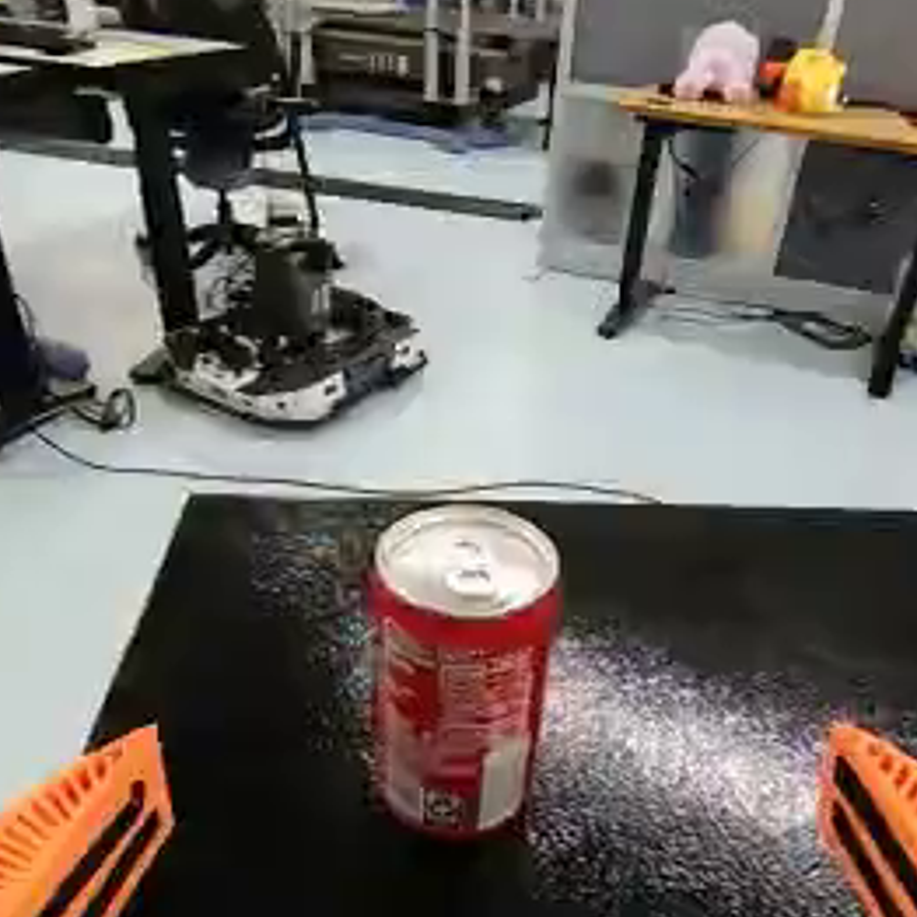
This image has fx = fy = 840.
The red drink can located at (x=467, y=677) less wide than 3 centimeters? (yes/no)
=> no
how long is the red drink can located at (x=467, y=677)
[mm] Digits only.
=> 118
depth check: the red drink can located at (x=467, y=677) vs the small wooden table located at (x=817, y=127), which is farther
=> small wooden table
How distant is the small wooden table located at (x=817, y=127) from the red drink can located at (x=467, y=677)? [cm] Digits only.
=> 251.6
